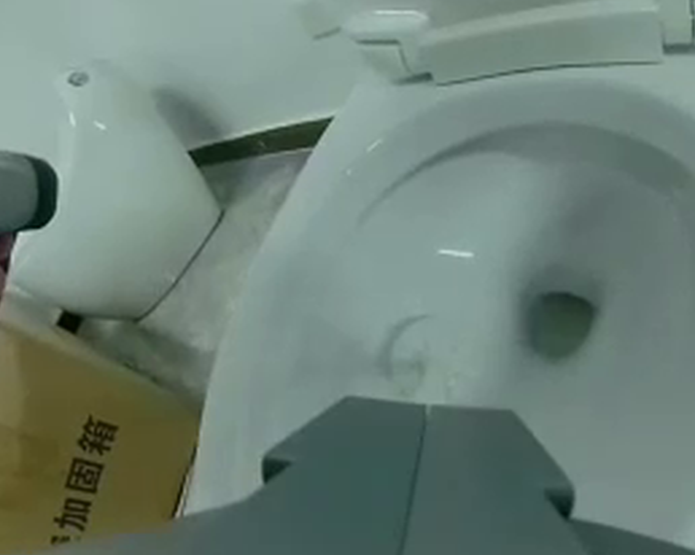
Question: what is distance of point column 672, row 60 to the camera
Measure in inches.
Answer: 7.7 in.

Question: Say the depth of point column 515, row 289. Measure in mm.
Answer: 407 mm.

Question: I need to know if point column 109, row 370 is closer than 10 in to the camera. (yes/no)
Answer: No.

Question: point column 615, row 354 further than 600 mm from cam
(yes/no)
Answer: No.

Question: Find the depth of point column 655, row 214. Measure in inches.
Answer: 10.1 in.

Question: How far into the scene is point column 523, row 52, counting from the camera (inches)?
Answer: 9.8 in.

